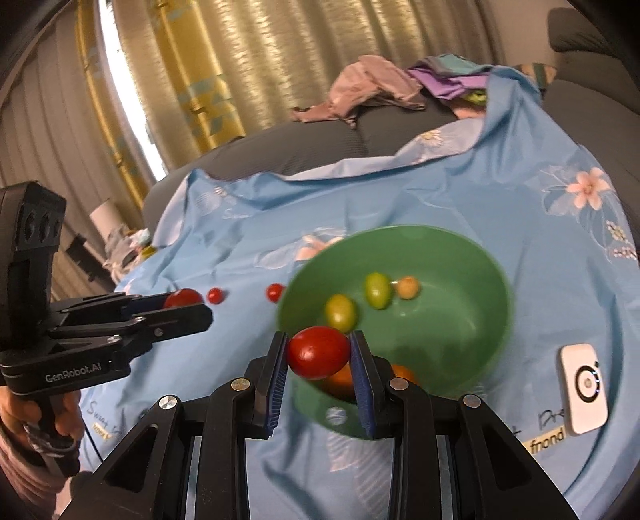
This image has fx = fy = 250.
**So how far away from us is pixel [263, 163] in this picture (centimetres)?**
Approx. 59.5 cm.

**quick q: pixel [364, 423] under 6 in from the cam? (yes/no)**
Yes.

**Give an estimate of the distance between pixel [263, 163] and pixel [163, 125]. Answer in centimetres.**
Approx. 72.9 cm.

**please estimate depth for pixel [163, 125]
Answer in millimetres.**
Approx. 814 mm.

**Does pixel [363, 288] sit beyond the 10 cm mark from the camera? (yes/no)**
Yes.

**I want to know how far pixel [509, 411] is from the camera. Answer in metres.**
Approx. 0.140 m.

